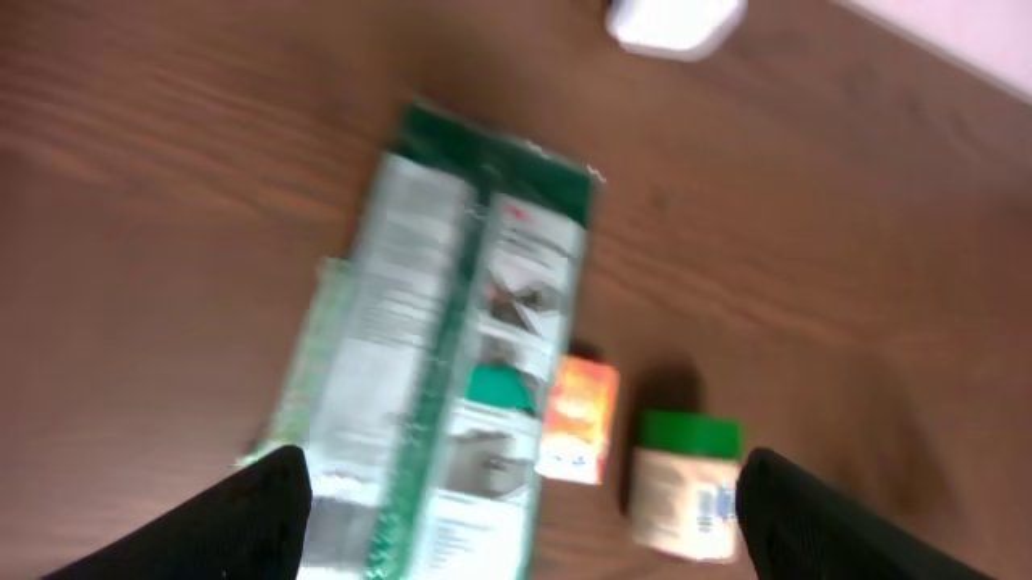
> Rotate this picture by 180°. Which side is the green package at pixel (466, 323) on relative to the green lid at pixel (692, 434), left or right?
Right
> From the camera's perspective, is 'to the right of the green lid at pixel (692, 434)' a wrong description of where the green package at pixel (466, 323) is?
Yes
